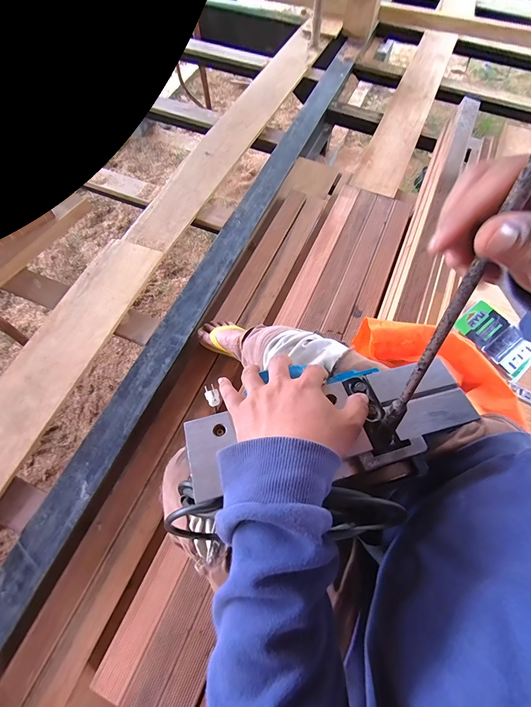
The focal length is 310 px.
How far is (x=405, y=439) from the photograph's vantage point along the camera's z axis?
0.289 meters

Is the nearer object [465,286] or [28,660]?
[465,286]

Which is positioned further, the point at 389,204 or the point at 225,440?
the point at 389,204

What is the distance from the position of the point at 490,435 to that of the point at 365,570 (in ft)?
0.697

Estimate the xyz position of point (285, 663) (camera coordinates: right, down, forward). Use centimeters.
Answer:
(1.2, 18.1, 17.7)

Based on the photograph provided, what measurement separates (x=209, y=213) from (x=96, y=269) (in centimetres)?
42.4

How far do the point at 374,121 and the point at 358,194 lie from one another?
69.8cm

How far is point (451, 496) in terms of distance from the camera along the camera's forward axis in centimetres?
28.8

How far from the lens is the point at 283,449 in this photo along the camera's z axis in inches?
8.69

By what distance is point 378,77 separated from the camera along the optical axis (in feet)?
6.065

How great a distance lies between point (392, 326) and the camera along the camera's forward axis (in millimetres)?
567

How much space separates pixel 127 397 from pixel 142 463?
0.578 ft

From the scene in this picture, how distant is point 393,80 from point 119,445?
237.5 cm

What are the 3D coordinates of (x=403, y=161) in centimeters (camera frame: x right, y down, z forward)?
(64.0, -89.0, 141.3)

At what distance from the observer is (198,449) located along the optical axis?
28.5cm

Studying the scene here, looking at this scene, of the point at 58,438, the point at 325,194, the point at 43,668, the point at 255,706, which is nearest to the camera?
the point at 255,706

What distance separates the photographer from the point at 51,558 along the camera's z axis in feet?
2.139

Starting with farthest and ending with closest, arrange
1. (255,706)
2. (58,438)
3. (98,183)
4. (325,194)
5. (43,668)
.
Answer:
1. (58,438)
2. (325,194)
3. (98,183)
4. (43,668)
5. (255,706)

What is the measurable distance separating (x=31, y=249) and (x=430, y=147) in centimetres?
179.6

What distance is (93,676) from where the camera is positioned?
63.5 cm

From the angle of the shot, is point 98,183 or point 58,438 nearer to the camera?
point 98,183

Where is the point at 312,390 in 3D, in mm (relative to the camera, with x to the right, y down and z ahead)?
(42, 33, 272)

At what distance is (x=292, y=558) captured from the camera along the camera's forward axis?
0.187m
